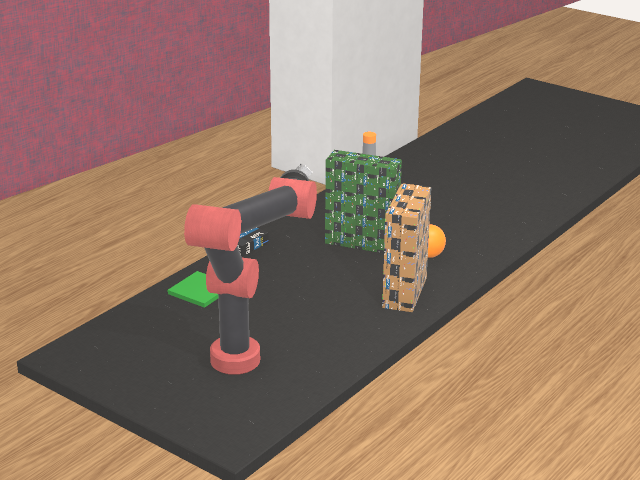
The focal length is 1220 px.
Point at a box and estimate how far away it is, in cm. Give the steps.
Pixel: (406, 247)
Opposite edges: (402, 310), (409, 184)
Size in the image = √((409 − 402)² + (310 − 184)²) = 126 px
Physical size ≈ 26.0 cm
Depth = focal length × physical size / size in the image = 1220 × 26.0 / 126 = 251.7 cm
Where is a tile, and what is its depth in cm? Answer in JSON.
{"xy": [194, 290], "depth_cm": 256.3}
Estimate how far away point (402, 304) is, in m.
2.505
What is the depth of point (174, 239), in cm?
449.2
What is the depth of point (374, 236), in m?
2.720
